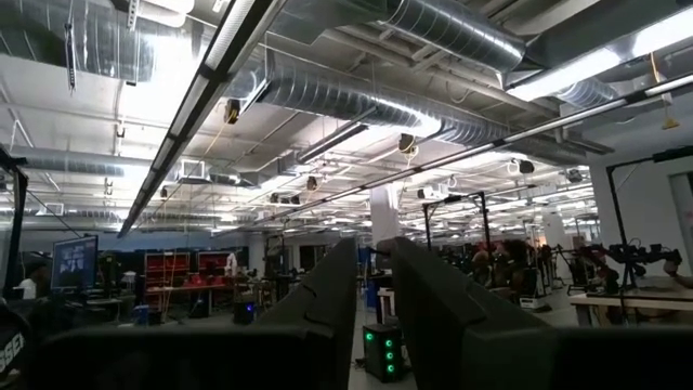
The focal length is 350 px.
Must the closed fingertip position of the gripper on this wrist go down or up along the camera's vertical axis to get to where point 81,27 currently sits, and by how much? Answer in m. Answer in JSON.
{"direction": "up", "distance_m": 0.989}

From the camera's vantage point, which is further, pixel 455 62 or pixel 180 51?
pixel 455 62

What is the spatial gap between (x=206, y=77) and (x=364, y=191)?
393.6cm

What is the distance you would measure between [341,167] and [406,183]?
1.06 metres

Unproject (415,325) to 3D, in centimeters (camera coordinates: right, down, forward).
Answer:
(1.8, 3.4, 9.0)

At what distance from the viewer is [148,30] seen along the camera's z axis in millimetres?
2142

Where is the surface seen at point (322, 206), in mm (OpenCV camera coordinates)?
(-373, 214, 5758)

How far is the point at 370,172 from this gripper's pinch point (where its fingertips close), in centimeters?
561.9

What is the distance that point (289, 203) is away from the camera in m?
5.68

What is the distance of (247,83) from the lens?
2.80 m

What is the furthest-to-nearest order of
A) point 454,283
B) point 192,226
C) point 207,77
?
point 192,226, point 207,77, point 454,283

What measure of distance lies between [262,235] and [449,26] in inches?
174.69

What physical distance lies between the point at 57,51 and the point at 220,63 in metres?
1.03

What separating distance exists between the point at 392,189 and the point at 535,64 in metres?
3.00

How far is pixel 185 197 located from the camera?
555.5cm

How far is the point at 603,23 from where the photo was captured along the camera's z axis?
8.191 feet

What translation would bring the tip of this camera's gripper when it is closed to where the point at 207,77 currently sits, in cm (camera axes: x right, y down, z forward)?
(-87.9, -75.1, 208.6)

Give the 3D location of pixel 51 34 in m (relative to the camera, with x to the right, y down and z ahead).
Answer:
(-1.720, -0.932, 2.025)

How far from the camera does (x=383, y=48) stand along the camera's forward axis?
117.92 inches

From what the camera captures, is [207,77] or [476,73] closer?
[207,77]

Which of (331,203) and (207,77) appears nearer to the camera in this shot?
(207,77)

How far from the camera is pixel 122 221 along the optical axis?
534.9 centimetres

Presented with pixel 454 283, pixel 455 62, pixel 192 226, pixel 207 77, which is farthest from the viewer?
pixel 192 226

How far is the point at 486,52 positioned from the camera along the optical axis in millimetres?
2554

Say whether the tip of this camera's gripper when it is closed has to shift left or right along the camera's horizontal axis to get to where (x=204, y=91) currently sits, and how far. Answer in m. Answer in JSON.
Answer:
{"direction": "left", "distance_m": 0.950}

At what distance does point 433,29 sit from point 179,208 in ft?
15.60

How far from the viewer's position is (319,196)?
19.052ft
